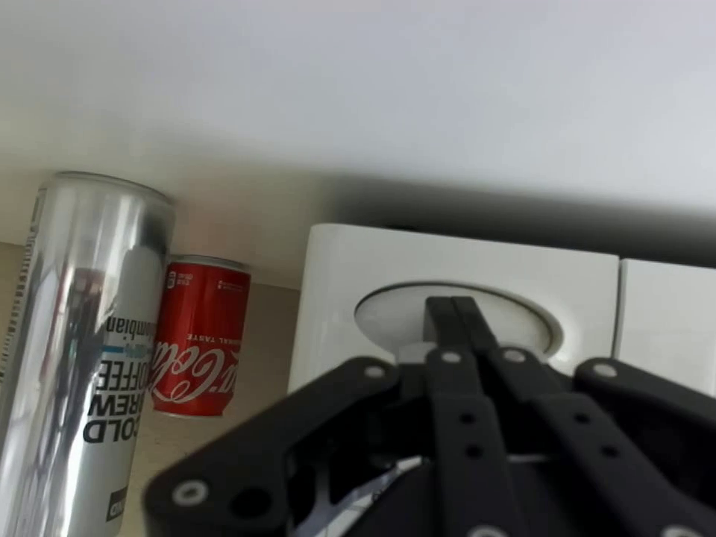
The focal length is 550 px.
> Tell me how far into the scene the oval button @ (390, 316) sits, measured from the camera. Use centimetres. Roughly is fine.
Approx. 19 cm.
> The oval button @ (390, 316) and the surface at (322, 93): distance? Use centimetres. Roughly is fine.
Approx. 8 cm.
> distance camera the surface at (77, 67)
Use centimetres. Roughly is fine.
Approx. 13 cm.
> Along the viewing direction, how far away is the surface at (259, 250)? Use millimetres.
Approx. 359 mm.
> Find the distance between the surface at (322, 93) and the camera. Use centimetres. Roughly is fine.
Approx. 13 cm.
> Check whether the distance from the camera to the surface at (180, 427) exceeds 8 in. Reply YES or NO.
YES.
